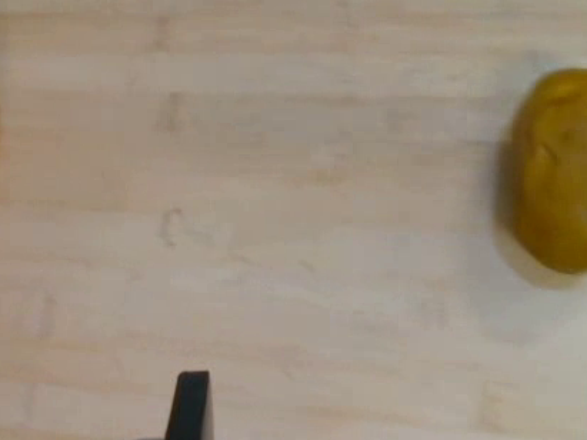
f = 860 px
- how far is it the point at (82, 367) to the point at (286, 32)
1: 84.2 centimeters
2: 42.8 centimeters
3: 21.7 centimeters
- 3
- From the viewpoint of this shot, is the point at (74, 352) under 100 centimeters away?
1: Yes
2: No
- 1
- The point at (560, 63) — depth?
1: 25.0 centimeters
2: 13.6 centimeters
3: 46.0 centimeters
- 3
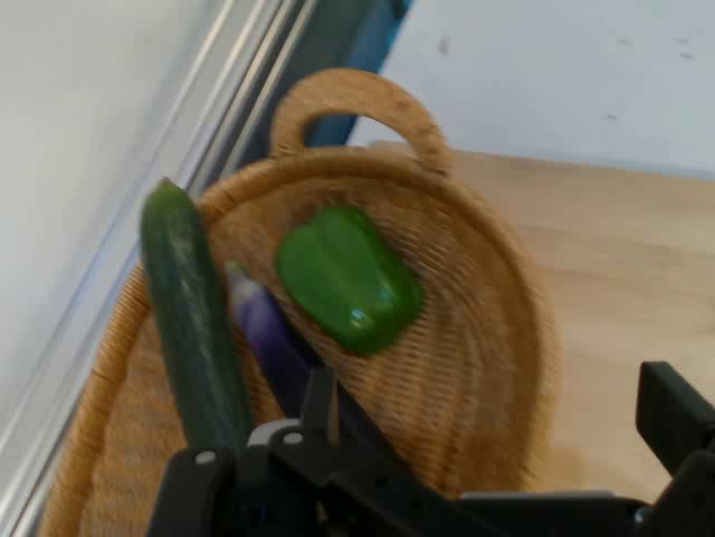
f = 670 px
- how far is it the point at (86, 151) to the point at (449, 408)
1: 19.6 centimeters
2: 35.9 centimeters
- 2
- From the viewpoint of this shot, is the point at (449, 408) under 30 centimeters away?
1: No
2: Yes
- 1
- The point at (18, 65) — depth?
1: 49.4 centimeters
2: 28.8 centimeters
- 1
